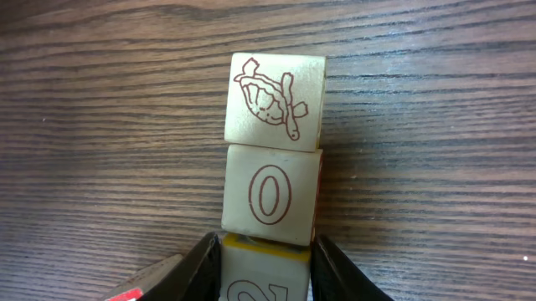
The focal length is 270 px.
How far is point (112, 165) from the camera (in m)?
0.137
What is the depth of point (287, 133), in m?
0.085
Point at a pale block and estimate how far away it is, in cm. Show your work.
Pixel: (265, 267)
Opposite edges: (222, 266), (309, 270)
Size in pixels = sqrt((309 - 222)^2 + (270 - 266)^2) = 87 px
Physical size ≈ 2.9 cm
Distance from the camera = focal length * physical size / size in pixels = 270 * 2.9 / 87 = 9.0 cm
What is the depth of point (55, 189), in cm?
14.6
